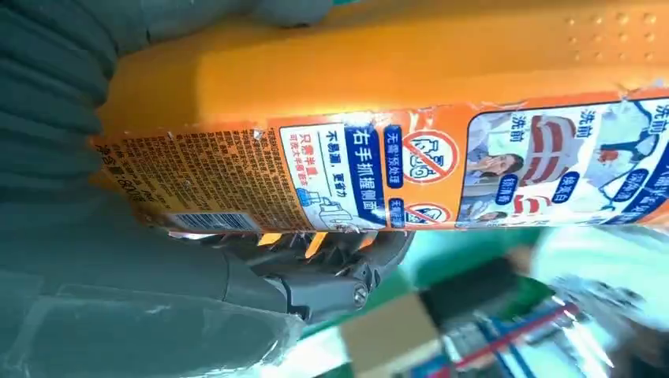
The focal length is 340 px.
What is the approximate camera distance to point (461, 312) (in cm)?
78.8

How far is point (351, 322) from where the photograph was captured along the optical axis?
820 mm

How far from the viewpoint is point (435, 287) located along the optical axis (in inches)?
32.31

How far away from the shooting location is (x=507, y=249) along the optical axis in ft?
2.738

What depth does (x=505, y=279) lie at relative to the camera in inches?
31.35

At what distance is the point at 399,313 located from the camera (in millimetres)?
808

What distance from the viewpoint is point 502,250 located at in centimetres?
82.9
